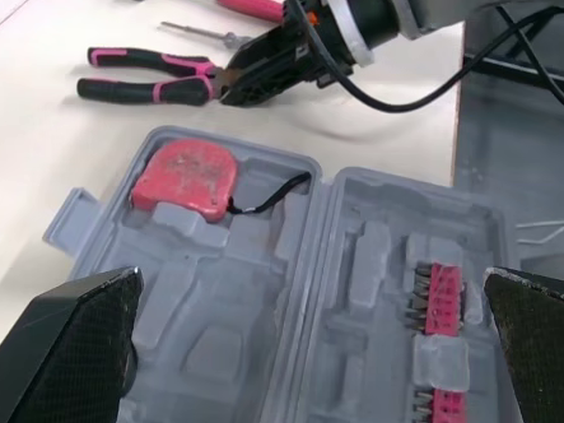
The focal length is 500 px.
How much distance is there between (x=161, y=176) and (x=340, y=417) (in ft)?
0.582

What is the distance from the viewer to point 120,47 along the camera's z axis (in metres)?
0.406

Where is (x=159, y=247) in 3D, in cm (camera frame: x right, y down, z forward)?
(-7.2, 2.1, 29.3)

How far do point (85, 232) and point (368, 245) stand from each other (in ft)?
0.539

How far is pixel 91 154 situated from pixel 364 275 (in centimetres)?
20.2

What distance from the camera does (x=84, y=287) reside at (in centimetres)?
8.1

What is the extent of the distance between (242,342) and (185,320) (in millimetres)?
33

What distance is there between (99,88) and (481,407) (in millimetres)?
331

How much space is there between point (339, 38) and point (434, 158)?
113 millimetres

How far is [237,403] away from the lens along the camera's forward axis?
23.8cm

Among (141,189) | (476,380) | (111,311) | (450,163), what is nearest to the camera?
(111,311)

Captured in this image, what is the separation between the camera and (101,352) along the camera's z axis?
0.078 metres

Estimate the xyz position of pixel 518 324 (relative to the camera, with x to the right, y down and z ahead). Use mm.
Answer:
(43, 20, 90)

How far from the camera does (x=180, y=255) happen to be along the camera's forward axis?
29.1 cm

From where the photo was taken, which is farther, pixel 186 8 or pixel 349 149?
pixel 186 8

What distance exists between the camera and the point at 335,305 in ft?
0.912

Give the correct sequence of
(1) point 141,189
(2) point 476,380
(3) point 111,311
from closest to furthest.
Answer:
(3) point 111,311
(2) point 476,380
(1) point 141,189

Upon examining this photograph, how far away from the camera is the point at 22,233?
295mm

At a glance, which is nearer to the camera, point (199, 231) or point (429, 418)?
point (429, 418)

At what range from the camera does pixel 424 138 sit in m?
0.393

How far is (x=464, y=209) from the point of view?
1.090ft

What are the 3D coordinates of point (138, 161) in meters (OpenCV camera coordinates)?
(-0.093, -0.033, 0.325)
